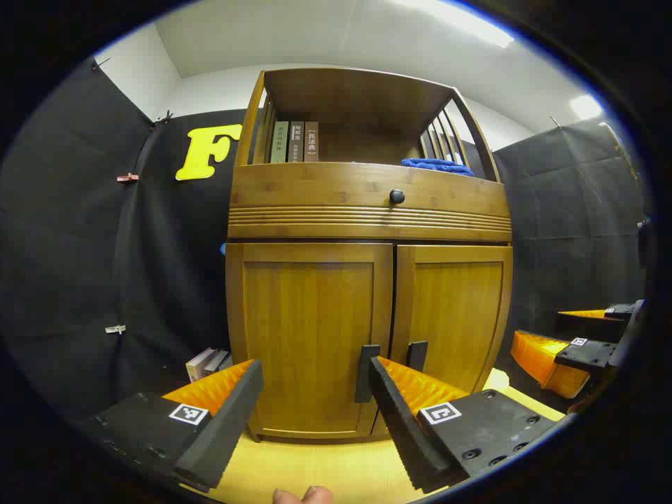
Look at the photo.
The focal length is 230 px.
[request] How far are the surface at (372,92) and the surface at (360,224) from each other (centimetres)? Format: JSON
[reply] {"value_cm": 56.4}
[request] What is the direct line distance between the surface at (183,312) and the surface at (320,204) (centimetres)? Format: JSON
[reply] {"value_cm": 76.5}
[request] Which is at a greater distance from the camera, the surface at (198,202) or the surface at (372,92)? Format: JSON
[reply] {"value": "surface at (198,202)"}
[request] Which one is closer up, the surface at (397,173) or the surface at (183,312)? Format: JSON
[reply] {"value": "surface at (397,173)"}
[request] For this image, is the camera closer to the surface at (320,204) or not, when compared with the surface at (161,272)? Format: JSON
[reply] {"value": true}
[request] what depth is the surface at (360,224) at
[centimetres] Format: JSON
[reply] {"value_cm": 36.8}
